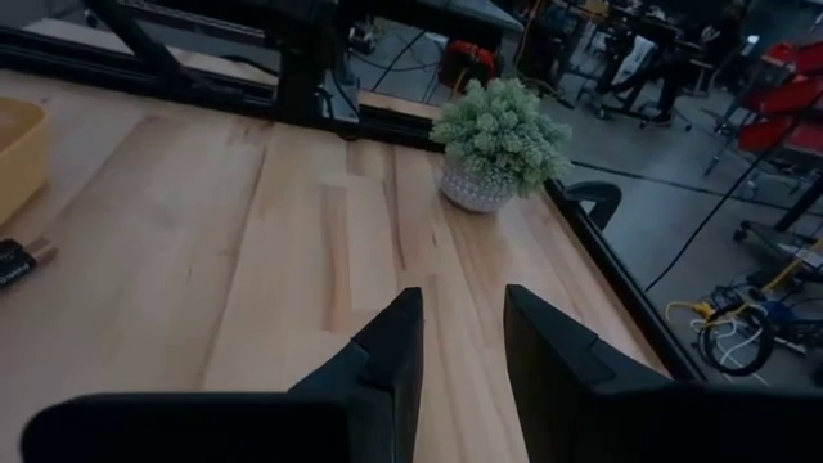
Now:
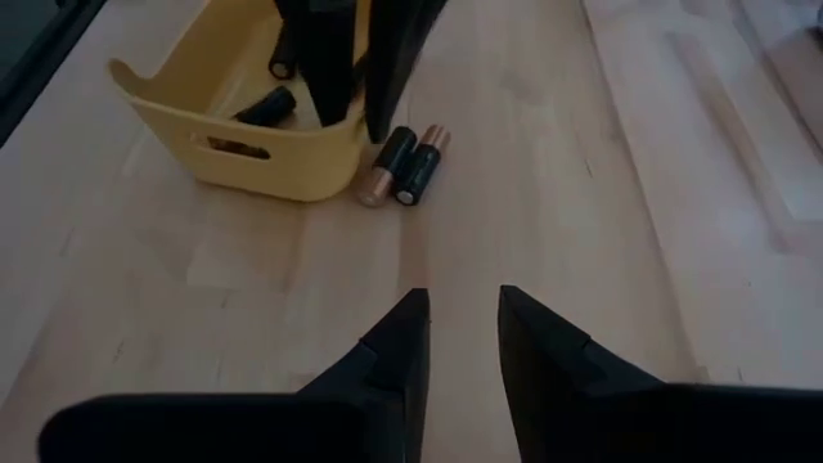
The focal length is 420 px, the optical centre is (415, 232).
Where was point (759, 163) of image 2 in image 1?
[343, 272]
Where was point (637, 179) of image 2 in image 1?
[227, 282]
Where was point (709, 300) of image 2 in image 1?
[237, 366]
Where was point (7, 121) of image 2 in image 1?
out of view
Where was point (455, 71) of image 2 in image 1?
[110, 205]
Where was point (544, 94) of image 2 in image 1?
[182, 223]
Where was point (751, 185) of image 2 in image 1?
[327, 287]
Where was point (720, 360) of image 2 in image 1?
hidden
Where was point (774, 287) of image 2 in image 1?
[302, 356]
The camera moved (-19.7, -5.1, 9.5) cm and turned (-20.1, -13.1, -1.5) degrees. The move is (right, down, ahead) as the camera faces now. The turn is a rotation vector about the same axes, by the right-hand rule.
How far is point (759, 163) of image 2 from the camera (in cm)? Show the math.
In image 1: (343, 272)
Lens distortion: small
With the camera's turn undone = (343, 272) rotated by (20.1, 13.1, 1.5) degrees = (441, 121)
Parallax in x = 441 - 759 = -318 px
Pixels from centre = 441 - 415 = 26 px
Depth = (focal length × move right - pixels from centre × move ahead) / parallax = (420 × (-19.7) - 26 × 9.5) / (-318) = (-8274 - 247) / (-318) = -8521 / (-318) = 26.8 cm
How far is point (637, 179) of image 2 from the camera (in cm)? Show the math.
In image 1: (227, 282)
Lens distortion: small
With the camera's turn undone = (227, 282) rotated by (20.1, 13.1, 1.5) degrees = (332, 130)
Parallax in x = 332 - 637 = -305 px
Pixels from centre = 332 - 415 = -83 px
Depth = (focal length × move right - pixels from centre × move ahead) / parallax = (420 × (-19.7) - (-83) × 9.5) / (-305) = (-8274 - (-788.5)) / (-305) = -7485.5 / (-305) = 24.5 cm
